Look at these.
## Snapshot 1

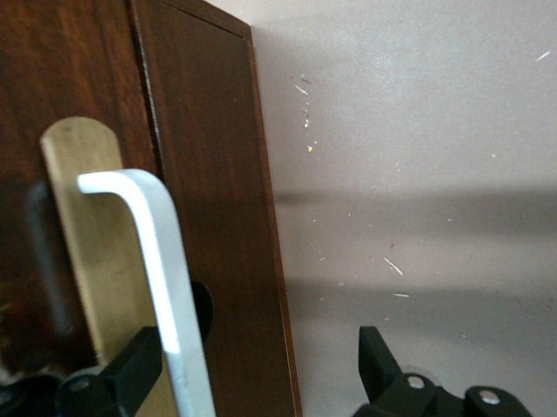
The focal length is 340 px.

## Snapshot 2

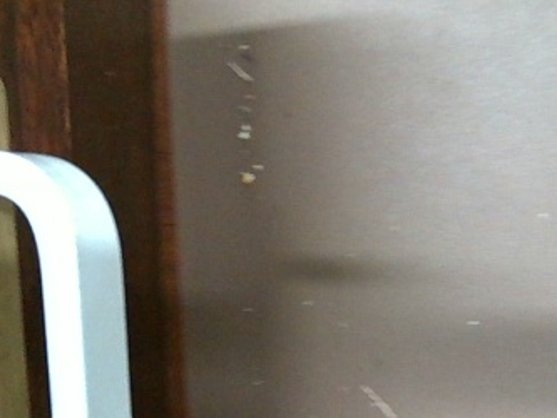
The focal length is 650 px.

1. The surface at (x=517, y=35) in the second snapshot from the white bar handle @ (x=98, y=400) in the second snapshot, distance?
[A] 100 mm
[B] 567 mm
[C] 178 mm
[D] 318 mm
C
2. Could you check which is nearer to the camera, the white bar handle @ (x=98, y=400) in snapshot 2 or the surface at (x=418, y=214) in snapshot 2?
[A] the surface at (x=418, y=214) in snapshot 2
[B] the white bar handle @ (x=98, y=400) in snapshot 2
B
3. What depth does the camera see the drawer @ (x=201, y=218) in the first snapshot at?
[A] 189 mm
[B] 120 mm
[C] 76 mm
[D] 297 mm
A
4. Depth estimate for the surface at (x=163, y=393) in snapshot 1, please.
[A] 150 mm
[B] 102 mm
A
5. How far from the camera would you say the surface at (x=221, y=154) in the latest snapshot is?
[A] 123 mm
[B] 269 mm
B
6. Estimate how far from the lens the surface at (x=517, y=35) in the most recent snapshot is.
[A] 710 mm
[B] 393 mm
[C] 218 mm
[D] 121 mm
C
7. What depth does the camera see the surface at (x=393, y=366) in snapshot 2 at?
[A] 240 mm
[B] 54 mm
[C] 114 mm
A
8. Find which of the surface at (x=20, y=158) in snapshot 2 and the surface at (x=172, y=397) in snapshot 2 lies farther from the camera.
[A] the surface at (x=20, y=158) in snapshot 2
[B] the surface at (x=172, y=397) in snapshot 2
B
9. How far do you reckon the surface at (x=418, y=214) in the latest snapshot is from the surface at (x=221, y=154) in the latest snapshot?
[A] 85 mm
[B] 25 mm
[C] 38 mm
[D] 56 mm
A
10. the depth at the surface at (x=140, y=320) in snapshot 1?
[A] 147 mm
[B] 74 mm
A
